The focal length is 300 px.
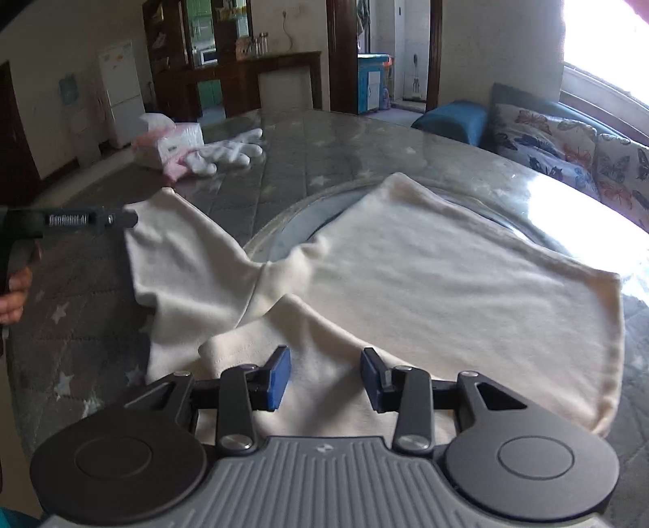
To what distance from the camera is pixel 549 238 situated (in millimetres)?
260

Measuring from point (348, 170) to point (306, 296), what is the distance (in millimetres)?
216

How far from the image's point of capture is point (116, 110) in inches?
101.84

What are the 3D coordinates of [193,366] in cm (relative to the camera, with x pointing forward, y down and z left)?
(15.4, 4.8, 7.4)

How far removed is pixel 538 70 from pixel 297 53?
163.4 centimetres

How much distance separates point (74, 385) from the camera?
15.7cm

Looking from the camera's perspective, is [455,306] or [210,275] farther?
[210,275]

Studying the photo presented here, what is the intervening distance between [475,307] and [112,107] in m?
4.148

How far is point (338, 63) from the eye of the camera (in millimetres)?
1879

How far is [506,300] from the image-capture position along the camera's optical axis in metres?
0.202

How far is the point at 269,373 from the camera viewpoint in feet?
0.329

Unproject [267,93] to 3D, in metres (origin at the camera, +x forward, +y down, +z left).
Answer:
(2.221, -1.633, 0.502)

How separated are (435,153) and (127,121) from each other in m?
4.017

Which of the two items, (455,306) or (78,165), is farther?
(78,165)

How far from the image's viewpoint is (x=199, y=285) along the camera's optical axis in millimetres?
219

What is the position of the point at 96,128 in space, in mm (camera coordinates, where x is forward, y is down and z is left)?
(2692, -1979, 2964)

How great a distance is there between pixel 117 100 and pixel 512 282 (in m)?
4.190

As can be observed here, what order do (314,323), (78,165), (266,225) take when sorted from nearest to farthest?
(314,323), (266,225), (78,165)

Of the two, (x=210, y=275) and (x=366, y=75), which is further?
(x=366, y=75)

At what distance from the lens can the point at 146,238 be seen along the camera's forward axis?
10.61 inches

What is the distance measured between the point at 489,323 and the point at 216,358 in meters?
0.179

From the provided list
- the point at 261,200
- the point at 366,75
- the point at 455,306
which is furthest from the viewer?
the point at 366,75

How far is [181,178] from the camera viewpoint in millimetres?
380
